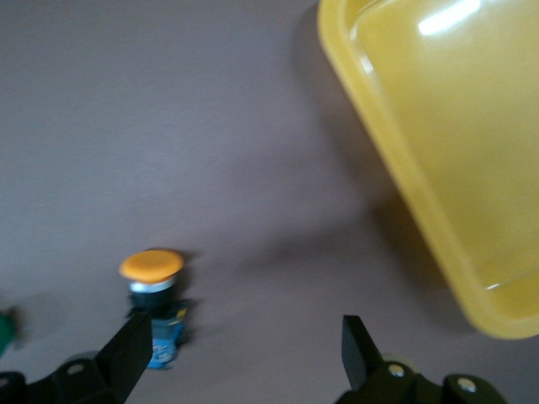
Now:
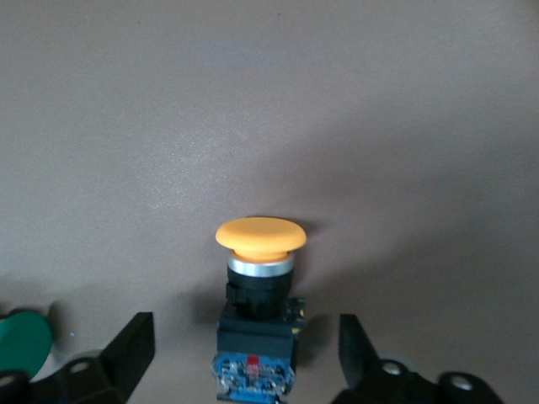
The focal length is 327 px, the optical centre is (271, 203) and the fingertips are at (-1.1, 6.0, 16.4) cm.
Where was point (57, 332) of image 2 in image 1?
[16, 327]
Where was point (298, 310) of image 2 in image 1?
[180, 309]
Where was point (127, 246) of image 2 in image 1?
[65, 267]
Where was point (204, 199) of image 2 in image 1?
[118, 237]
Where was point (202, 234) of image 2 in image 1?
[117, 260]
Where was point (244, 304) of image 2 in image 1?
[141, 308]
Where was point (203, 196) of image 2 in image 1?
[118, 235]
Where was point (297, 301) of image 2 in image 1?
[180, 303]
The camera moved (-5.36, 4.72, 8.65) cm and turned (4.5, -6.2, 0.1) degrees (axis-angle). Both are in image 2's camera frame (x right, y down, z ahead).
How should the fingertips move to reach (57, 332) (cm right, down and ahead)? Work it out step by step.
In image 1: (16, 327)
Lens distortion: small
With the camera's turn undone = (16, 327) rotated by (-4.5, 6.2, -0.1) degrees = (62, 347)
Parallax in y = 347 - 332 = 15 px
Pixels from centre = 347 - 203 = 144 px
Depth = (focal length × move down - pixels from centre × move ahead) / parallax = (327 × 4.72 - 144 × 8.65) / 15 = (1543.44 - 1245.6) / 15 = 297.84 / 15 = 19.9 cm
Right of the camera ≈ -13.2 cm
Down from the camera ≈ 7.9 cm
Offset = (right, down, depth) - fingertips = (-13.2, 7.9, 19.9) - (-1.1, 6.0, 16.4) = (-12.1, 1.9, 3.5) cm
Would closing now pinch that exact spot? no
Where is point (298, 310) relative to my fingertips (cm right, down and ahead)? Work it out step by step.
In image 1: (180, 309)
Lens distortion: small
With the camera's turn undone = (180, 309) rotated by (-4.5, 6.2, -0.1) degrees = (215, 335)
Parallax in x = 215 - 298 = -83 px
Pixels from centre = 215 - 271 = -56 px
Depth = (focal length × move right - pixels from centre × move ahead) / parallax = (327 × (-5.36) - (-56) × 8.65) / (-83) = (-1752.72 - (-484.4)) / (-83) = -1268.32 / (-83) = 15.3 cm
Right of the camera = (x - centre x) × depth / focal length = (298 - 271) × 15.3 / 327 = 1.3 cm
Down from the camera = (y - centre y) × depth / focal length = (310 - 203) × 15.3 / 327 = 5.0 cm
Offset = (right, down, depth) - fingertips = (1.3, 5.0, 15.3) - (-1.1, 6.0, 16.4) = (2.4, -1.0, -1.1) cm
Would closing now pinch that exact spot? maybe
